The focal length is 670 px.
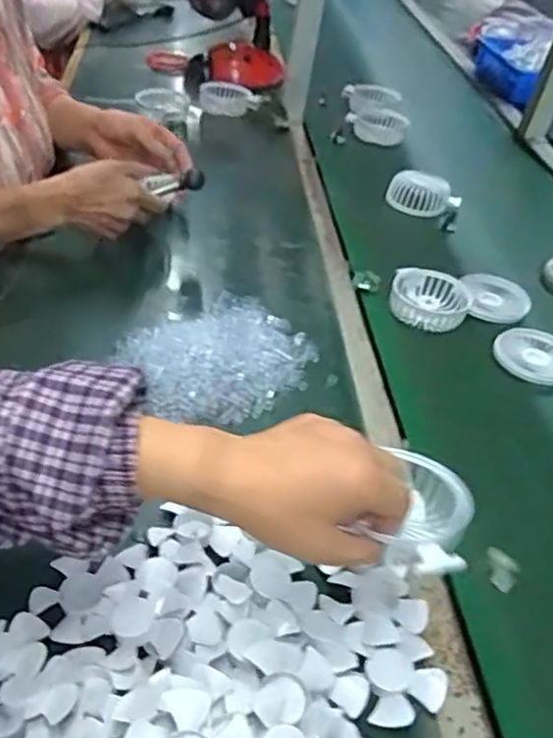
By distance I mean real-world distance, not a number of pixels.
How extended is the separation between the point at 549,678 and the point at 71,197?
68.6cm

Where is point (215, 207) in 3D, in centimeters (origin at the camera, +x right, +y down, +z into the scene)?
(-9.3, -22.0, 97.8)

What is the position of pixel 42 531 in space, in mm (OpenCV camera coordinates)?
(-130, 90, 346)

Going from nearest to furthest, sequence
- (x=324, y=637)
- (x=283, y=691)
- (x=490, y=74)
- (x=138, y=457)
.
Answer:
1. (x=138, y=457)
2. (x=283, y=691)
3. (x=324, y=637)
4. (x=490, y=74)

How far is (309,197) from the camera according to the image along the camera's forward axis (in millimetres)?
1051

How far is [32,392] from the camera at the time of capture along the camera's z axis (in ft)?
1.152

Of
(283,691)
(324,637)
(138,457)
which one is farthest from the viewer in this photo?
(324,637)

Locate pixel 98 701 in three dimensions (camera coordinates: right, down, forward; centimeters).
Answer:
(-11.4, 21.3, 39.1)

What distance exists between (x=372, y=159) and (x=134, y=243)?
1.892ft

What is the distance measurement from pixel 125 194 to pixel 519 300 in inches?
19.57

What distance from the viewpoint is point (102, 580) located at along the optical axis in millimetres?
457

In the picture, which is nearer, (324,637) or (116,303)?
(324,637)

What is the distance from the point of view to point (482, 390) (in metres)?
0.777

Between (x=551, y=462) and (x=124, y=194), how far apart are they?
1.787 ft

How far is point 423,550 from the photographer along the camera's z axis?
1.328 ft

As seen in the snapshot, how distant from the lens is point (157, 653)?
416mm

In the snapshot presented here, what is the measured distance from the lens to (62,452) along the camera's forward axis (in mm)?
335

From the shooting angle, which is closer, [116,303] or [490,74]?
[116,303]

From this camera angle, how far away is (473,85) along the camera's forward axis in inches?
69.17

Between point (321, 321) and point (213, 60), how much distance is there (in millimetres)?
860

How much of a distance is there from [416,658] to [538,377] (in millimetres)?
417

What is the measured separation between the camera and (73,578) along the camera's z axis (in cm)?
45.7

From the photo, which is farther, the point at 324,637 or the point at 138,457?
the point at 324,637
